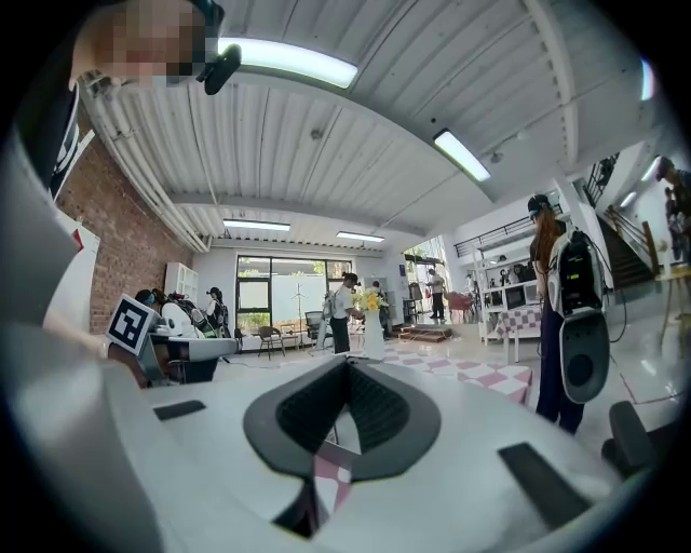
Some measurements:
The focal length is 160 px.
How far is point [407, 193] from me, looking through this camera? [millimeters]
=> 2774 millimeters
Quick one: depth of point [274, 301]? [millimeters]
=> 4336 millimeters
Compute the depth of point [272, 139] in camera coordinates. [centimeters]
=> 152.4 centimeters
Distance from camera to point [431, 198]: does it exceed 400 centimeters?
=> No
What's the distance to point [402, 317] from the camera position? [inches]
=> 204.4 inches
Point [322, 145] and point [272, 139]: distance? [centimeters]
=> 60.7 centimeters
